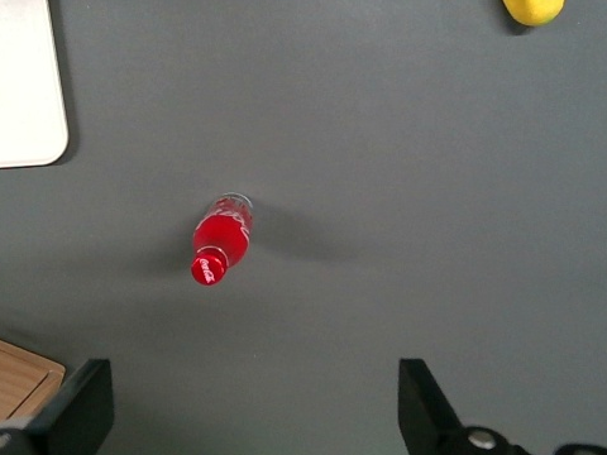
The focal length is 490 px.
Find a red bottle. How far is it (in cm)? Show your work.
Pixel: (221, 233)
Endpoints: (193, 237), (248, 241)
Size in pixels = √((248 − 193)² + (241 − 237)²) = 55 px
Real size ≈ 5.3 cm
Depth = focal length × real size ÷ size in pixels = 490 × 5.3 ÷ 55 = 47.2 cm
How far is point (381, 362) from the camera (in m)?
0.616
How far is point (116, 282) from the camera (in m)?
0.596
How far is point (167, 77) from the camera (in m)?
0.541
